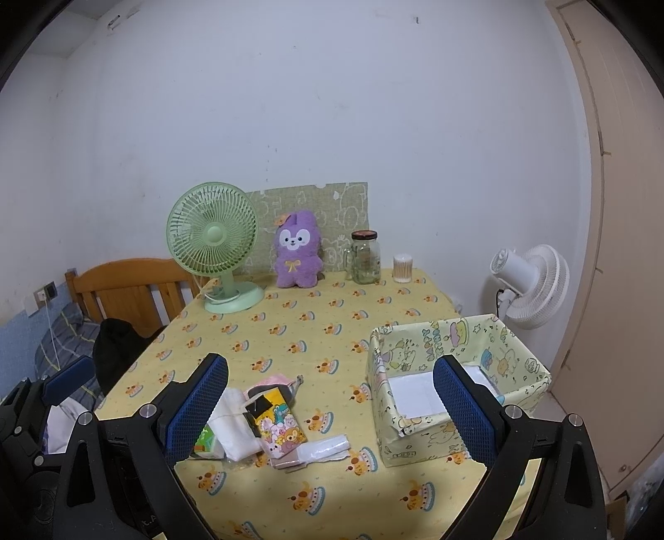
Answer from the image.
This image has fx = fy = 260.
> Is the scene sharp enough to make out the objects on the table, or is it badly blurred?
Sharp enough to make out
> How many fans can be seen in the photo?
Two
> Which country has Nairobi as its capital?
Kenya
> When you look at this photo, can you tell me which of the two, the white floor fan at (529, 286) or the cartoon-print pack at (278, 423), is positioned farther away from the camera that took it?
That would be the white floor fan.
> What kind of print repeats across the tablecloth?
Small cartoon characters
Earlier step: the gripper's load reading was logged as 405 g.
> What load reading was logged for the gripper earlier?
The logged load reading was 405 g.
